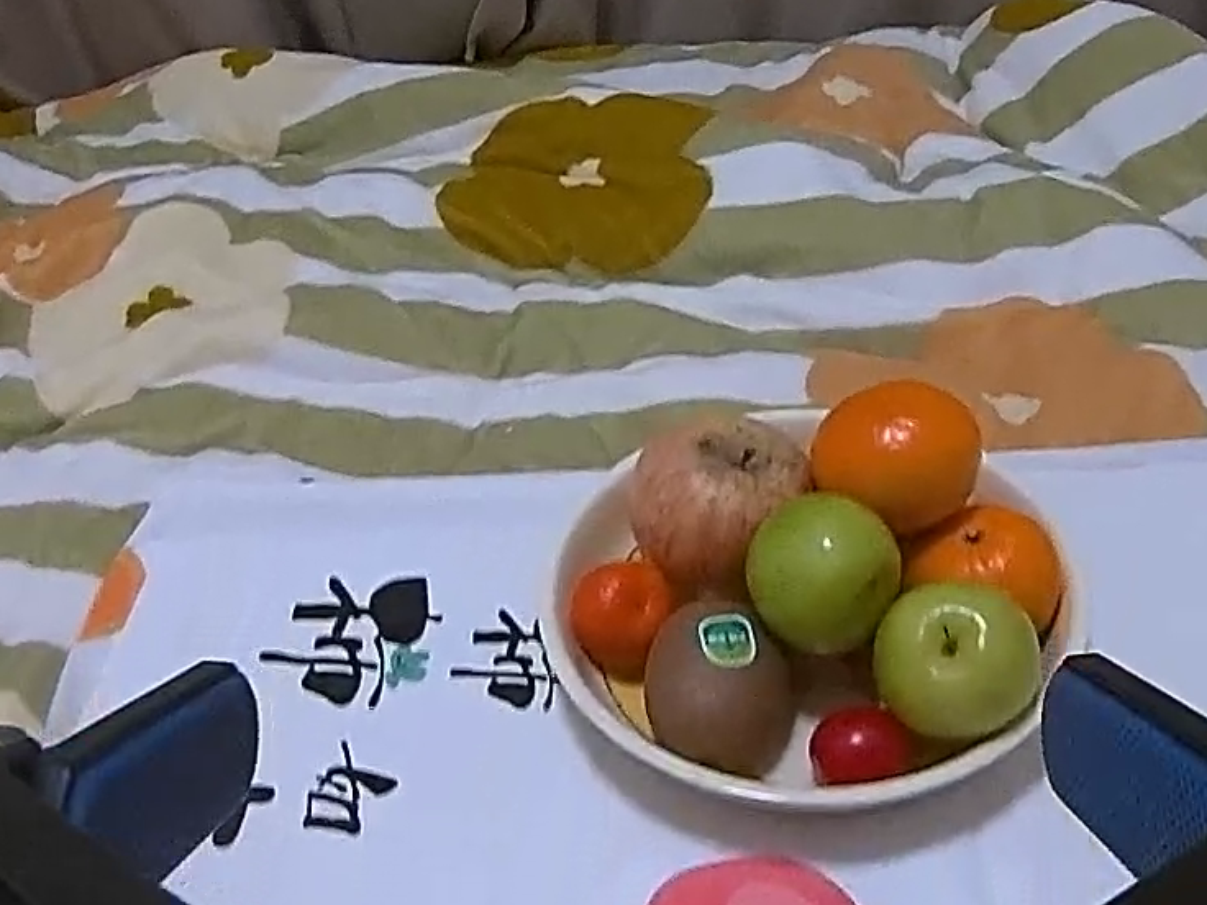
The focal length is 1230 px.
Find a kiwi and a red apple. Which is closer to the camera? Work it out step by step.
Kiwi: at (719, 694), depth ≈ 38.3 cm
Red apple: at (710, 481), depth ≈ 42.5 cm
Comparison: 38.3 < 42.5
Closer: kiwi
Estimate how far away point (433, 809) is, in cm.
39.7
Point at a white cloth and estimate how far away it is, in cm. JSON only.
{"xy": [509, 858], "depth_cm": 37.8}
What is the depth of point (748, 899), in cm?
36.1
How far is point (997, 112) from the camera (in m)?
1.227
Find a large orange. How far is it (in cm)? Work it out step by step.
Pixel: (901, 443)
Opposite edges: (831, 410), (972, 491)
Size in the image = √((972 − 831)² + (491 − 410)²) = 163 px
True size ≈ 5.8 cm
Depth = focal length × true size ÷ size in the image = 1230 × 5.8 ÷ 163 = 43.8 cm
